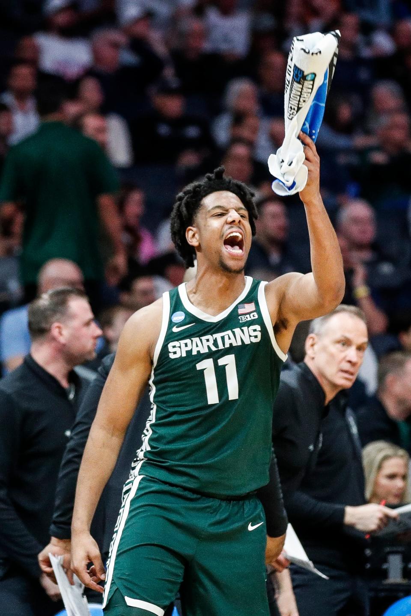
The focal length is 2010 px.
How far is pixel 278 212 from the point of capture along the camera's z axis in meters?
17.0

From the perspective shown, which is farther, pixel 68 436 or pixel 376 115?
pixel 376 115

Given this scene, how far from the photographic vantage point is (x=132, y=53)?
69.9 ft

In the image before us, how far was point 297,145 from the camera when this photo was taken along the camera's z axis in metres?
6.12

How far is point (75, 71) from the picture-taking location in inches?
816

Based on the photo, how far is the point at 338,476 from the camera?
31.1 feet

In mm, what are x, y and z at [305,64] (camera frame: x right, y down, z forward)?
(298, -722, 5961)

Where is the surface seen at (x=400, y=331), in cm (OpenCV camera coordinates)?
(161, 19, 1659)

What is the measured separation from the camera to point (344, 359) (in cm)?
928

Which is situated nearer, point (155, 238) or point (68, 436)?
point (68, 436)

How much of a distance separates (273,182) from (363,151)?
14.5 meters

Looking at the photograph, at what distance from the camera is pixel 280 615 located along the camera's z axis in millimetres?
8258

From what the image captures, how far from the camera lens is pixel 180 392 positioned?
666 centimetres

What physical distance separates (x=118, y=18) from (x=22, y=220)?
6.69m

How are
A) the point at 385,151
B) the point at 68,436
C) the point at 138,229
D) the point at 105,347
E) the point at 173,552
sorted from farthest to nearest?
the point at 385,151, the point at 138,229, the point at 105,347, the point at 68,436, the point at 173,552

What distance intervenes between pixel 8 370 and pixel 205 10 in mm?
10361

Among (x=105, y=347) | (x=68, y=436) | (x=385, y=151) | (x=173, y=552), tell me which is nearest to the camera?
(x=173, y=552)

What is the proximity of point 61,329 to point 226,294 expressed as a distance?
289 cm

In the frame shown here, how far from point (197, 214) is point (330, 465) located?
8.60 feet

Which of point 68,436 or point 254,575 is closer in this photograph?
point 254,575

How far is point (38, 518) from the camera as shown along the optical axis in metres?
8.96

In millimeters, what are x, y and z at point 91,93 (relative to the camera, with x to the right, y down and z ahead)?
(-1014, -1911, 17859)

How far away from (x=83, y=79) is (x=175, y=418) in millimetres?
11255
